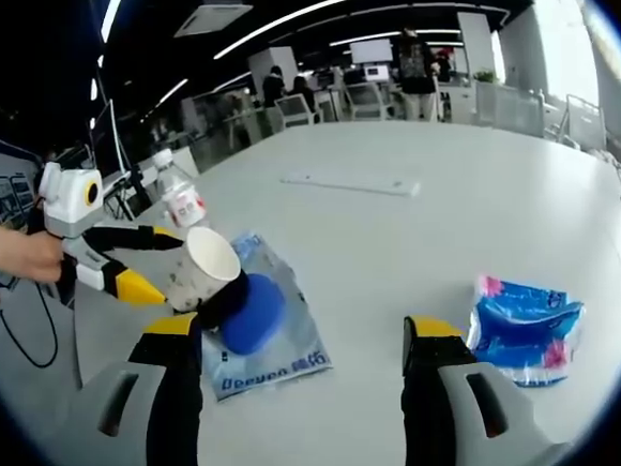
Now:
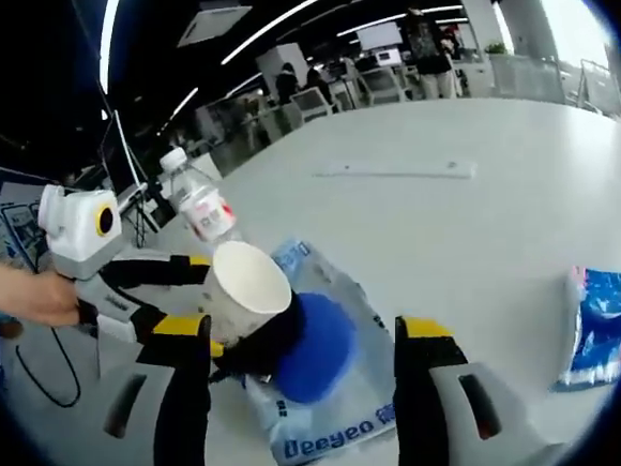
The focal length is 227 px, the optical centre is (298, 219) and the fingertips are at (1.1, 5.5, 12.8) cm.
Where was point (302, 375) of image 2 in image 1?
[242, 334]
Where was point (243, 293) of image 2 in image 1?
[206, 264]
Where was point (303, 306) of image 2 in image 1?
[250, 284]
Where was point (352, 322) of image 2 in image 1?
[283, 298]
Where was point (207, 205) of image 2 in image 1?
[185, 198]
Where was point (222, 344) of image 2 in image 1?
[187, 304]
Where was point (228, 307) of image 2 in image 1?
[194, 274]
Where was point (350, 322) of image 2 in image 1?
[282, 298]
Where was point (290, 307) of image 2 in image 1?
[239, 279]
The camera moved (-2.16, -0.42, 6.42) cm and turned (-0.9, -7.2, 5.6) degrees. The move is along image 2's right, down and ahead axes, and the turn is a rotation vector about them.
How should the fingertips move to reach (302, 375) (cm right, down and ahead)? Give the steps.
Same point in image 1: (242, 334)
Lens distortion: too large to triangulate
Estimated depth ≈ 13.9 cm
Right of the camera ≈ 0.3 cm
Down from the camera ≈ 11.6 cm
From the fingertips = (right, down, depth) - fingertips = (0.3, 11.6, 13.9) - (1.1, 5.5, 12.8) = (-0.8, 6.1, 1.1) cm
Between the fingers? no
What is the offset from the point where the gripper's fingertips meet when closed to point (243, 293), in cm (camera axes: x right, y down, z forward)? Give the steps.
Same point in image 1: (206, 264)
Lens distortion: small
Without the rotation = (206, 264) rotated by (0.9, 7.2, -5.6) degrees = (242, 266)
Disparity in y = 266 - 293 = -27 px
Pixels from centre = 266 - 219 = 47 px
Depth = (focal length · move down - pixels from centre · move ahead) / disparity = (227 · (-0.42) - 47 · 6.42) / (-27) = (-95.34 - 301.74) / (-27) = -397.08 / (-27) = 14.7 cm
Right of the camera ≈ -3.8 cm
Down from the camera ≈ 5.1 cm
From the fingertips = (right, down, depth) - fingertips = (-3.8, 5.1, 14.7) - (1.1, 5.5, 12.8) = (-4.9, -0.4, 1.9) cm
Between the fingers? no
